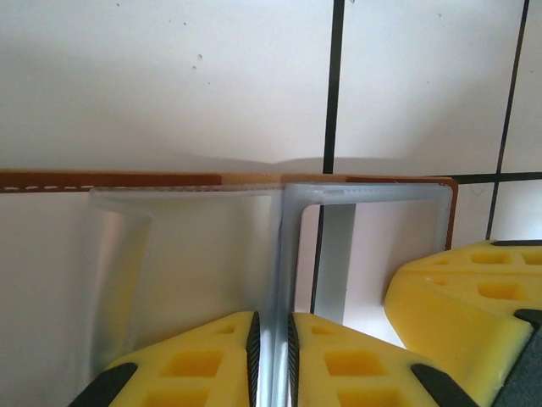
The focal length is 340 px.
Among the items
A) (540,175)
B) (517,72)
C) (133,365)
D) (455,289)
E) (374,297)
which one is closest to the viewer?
(133,365)

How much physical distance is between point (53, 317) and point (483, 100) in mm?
163

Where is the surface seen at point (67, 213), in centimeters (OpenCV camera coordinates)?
(-4.3, 0.2, 7.0)

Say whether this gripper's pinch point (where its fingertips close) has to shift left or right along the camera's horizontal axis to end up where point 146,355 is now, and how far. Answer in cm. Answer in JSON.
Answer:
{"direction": "left", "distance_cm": 2.6}

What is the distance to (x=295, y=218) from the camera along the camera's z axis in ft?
0.300

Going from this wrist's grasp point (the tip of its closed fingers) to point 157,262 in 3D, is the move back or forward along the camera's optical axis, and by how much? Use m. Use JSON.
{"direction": "back", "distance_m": 0.017}

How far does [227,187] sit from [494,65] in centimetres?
12.5

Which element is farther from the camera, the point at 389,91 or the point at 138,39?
the point at 389,91

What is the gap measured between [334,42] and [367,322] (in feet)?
0.305

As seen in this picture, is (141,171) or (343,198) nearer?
(141,171)

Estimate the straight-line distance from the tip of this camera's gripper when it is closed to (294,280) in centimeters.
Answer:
1.4

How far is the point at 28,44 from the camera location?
6.2 cm

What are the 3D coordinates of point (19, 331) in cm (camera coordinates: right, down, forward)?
(-5.3, 2.7, 7.0)

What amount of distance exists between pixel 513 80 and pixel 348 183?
0.336 feet

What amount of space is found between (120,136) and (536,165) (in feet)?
0.628

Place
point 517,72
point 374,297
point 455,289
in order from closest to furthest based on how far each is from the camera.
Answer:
1. point 455,289
2. point 374,297
3. point 517,72

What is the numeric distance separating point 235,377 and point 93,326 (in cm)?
3.7

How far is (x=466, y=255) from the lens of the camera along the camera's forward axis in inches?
4.21

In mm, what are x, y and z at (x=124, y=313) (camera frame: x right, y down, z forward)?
(-33, 25, 77)

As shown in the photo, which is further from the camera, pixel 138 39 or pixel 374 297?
pixel 374 297

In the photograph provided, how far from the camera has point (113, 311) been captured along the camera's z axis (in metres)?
0.076

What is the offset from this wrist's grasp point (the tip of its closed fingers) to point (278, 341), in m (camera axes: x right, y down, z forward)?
(0.001, 0.005, 0.002)

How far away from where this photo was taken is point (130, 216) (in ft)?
0.239

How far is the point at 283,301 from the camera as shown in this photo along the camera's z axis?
0.307 feet

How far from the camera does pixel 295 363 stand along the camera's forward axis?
7.8 centimetres

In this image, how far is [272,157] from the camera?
92mm

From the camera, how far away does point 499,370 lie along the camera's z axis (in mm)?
75
